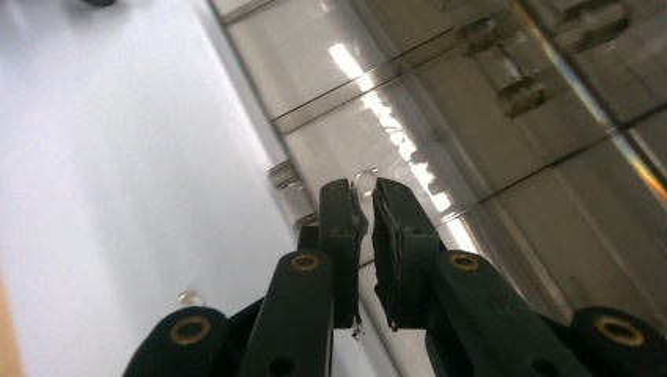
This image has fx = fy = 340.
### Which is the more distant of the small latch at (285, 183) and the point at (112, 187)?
point at (112, 187)

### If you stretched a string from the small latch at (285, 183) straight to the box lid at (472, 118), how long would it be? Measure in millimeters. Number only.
94

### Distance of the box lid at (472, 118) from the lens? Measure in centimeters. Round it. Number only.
16

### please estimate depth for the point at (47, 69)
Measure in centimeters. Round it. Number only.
18

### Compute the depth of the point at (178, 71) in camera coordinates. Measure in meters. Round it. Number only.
0.18

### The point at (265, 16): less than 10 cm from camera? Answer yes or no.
No.

